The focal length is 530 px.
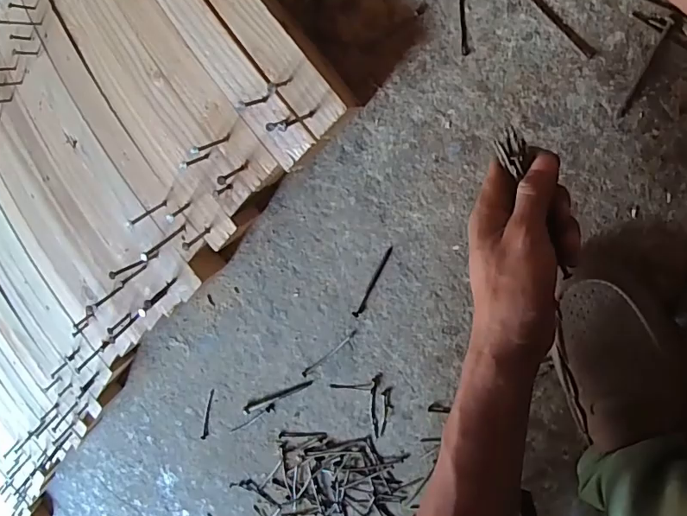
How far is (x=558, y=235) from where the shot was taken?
312 mm

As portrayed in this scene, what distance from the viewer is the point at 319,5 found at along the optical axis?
419 millimetres

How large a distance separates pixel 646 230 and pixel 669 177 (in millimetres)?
50

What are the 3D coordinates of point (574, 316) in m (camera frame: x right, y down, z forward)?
(0.181, 0.048, 0.389)

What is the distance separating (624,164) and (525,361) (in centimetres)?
19.8

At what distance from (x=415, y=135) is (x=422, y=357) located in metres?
0.21

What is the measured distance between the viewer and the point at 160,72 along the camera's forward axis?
0.44 m

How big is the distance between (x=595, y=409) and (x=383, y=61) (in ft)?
1.09

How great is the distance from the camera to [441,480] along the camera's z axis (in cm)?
30.4

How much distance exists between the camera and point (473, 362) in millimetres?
301

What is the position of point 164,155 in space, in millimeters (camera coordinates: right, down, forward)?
(-170, -87, 462)

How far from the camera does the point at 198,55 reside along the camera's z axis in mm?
420

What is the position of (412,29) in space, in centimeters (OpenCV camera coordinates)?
(4.6, -18.3, 40.2)

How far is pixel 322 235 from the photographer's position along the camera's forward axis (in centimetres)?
48.6

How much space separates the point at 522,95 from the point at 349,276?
0.727 feet

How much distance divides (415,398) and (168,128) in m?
0.34

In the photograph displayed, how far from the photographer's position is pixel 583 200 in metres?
0.40

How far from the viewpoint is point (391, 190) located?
17.71 inches
